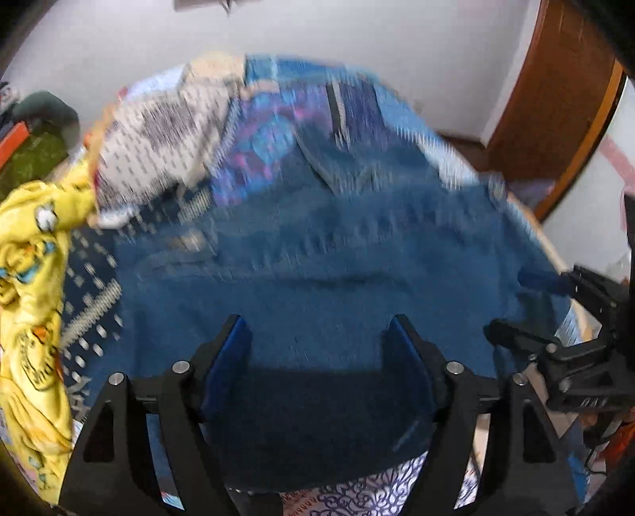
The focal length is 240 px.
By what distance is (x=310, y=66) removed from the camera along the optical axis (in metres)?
0.43

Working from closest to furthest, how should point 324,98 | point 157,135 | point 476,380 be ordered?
point 476,380
point 157,135
point 324,98

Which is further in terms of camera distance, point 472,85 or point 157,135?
point 472,85

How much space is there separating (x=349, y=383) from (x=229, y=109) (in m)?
0.43

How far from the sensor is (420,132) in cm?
45.9

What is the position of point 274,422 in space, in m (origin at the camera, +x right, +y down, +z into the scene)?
(-0.025, 0.094, 0.113)

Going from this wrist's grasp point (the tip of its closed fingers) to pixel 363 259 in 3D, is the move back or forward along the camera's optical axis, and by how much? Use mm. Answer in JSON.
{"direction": "forward", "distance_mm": 43}

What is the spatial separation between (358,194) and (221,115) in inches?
11.95

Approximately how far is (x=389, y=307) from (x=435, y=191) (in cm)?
13.3

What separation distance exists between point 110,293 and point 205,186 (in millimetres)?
167

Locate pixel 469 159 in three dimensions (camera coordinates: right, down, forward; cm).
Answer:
(113.1, -72.2, 146.8)

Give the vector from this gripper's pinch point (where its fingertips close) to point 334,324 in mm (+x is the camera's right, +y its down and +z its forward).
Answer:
(11, 9, 20)

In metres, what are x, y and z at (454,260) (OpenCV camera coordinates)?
(0.114, 0.004, 0.181)

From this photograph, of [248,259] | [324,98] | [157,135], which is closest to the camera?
[248,259]

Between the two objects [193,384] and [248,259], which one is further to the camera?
[248,259]

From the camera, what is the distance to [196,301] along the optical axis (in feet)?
0.50

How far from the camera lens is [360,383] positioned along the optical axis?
0.13m

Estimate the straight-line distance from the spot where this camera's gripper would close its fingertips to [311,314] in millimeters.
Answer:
23

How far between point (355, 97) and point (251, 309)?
39.8 cm

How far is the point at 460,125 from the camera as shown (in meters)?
1.50

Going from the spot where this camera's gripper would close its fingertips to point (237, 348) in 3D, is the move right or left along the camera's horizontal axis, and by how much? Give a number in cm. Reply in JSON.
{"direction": "left", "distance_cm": 3.6}

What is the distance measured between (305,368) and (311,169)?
0.592 ft

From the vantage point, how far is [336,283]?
16.4 centimetres

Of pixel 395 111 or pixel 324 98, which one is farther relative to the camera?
pixel 395 111

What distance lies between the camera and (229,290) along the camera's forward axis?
15.9 centimetres

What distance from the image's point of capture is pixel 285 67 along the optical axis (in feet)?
1.35

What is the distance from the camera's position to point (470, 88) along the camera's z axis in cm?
119.9
